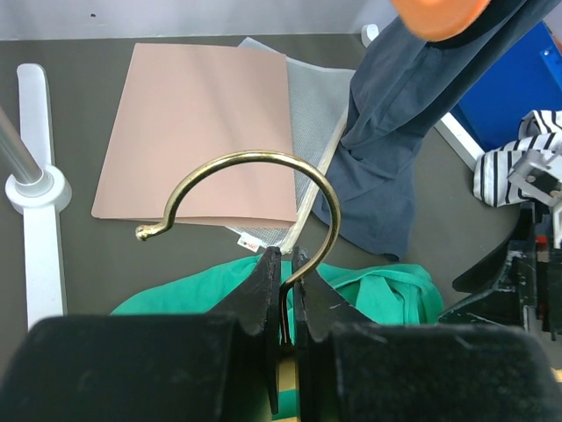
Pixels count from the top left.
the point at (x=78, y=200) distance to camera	0.400 m.
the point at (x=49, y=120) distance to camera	0.428 m.
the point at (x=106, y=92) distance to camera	0.478 m.
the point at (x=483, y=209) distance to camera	0.529 m.
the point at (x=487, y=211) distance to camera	0.530 m.
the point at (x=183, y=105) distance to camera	0.480 m.
